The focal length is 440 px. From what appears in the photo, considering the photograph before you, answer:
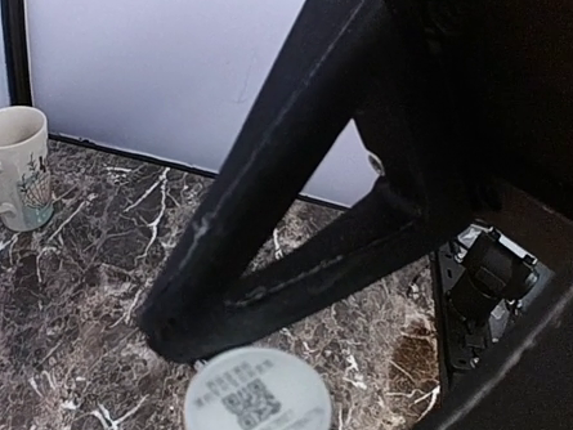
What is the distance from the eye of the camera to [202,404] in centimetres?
6.8

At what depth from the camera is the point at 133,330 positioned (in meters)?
0.439

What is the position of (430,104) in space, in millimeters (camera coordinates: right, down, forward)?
(29, -21, 82)

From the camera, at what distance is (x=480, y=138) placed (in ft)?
0.291

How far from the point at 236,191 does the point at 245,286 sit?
0.071ft

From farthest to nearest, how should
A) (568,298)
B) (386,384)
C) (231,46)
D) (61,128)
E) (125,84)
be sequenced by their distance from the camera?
1. (61,128)
2. (125,84)
3. (231,46)
4. (386,384)
5. (568,298)

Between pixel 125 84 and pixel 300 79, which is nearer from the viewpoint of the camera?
pixel 300 79

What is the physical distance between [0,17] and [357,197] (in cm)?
66.8

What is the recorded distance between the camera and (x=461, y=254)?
0.621 m

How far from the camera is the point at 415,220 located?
0.313 ft

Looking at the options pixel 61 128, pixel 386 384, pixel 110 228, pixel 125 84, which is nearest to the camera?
pixel 386 384

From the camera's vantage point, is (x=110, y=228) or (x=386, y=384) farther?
(x=110, y=228)

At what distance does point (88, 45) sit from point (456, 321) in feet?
2.217

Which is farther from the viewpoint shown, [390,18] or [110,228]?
[110,228]

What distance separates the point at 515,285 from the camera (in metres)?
0.446

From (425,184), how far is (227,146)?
25.39 inches

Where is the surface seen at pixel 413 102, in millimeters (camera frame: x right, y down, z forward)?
(24, -21, 79)

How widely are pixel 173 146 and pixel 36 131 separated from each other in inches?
11.00

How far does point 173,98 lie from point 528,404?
69.3 cm

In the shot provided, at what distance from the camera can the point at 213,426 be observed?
6.5 centimetres

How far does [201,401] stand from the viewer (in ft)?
0.224

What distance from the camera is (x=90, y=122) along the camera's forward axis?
0.714m

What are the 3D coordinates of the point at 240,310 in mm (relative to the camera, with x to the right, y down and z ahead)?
(-8, 18, 79)
